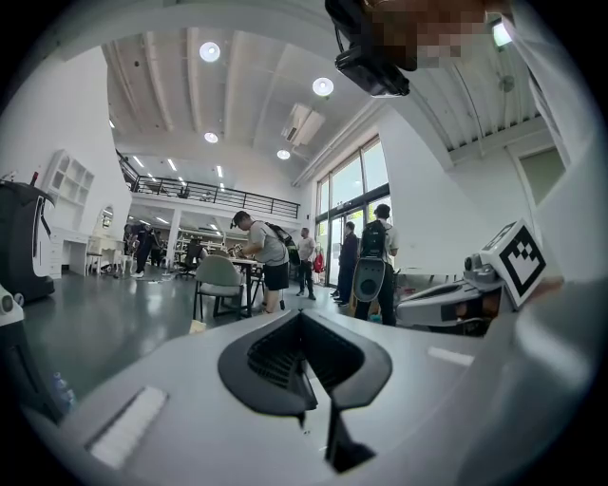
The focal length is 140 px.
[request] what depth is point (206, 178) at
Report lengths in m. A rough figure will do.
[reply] 6.63 metres
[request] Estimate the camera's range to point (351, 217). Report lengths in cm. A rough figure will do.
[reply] 430 centimetres
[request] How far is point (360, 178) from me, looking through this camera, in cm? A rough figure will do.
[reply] 405 centimetres
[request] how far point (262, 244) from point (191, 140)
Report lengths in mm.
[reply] 7227 millimetres
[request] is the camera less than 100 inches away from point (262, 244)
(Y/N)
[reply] Y
